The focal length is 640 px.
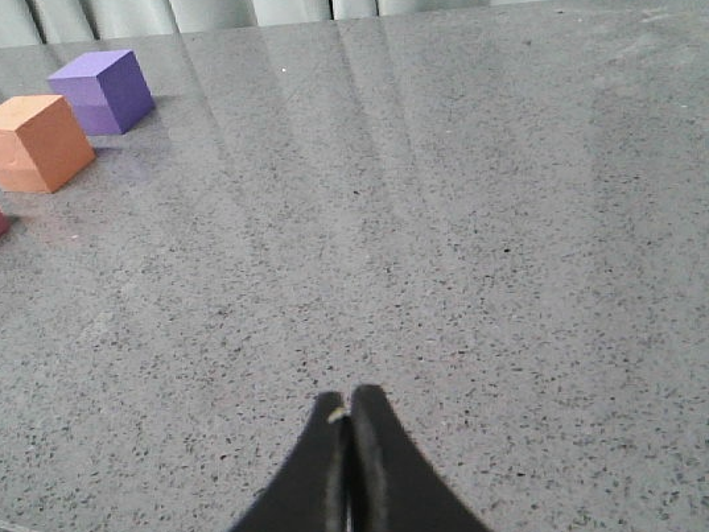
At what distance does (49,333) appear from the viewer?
0.403 metres

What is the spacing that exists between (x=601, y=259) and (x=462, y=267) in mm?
72

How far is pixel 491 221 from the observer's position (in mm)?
386

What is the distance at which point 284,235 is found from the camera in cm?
42.6

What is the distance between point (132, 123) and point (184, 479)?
1.476 feet

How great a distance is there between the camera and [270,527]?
2.86 inches

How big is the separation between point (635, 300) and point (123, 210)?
378 mm

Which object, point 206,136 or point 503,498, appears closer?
point 503,498

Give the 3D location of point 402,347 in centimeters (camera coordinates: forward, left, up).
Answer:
(32.0, -2.4, -4.1)

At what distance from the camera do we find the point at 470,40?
0.620 metres

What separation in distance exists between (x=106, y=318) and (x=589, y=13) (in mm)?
496

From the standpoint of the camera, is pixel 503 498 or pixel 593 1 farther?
pixel 593 1

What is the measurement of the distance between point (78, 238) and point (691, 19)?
523 mm

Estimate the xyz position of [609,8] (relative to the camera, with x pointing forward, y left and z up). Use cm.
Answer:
(59.9, -23.5, 23.7)

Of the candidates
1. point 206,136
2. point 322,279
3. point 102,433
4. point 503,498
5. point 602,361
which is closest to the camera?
point 503,498

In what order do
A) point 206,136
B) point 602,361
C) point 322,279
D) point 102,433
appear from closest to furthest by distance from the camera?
point 602,361
point 102,433
point 322,279
point 206,136

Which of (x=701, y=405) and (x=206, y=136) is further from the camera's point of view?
(x=206, y=136)

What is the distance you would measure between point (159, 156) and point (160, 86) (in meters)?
0.192

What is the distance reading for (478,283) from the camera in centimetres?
34.5

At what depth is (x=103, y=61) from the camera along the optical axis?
62.5 cm

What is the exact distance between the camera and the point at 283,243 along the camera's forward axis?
1.377 ft

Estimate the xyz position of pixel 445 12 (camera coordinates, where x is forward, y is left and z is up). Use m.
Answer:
(0.699, -0.098, 0.273)

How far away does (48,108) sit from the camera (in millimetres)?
545
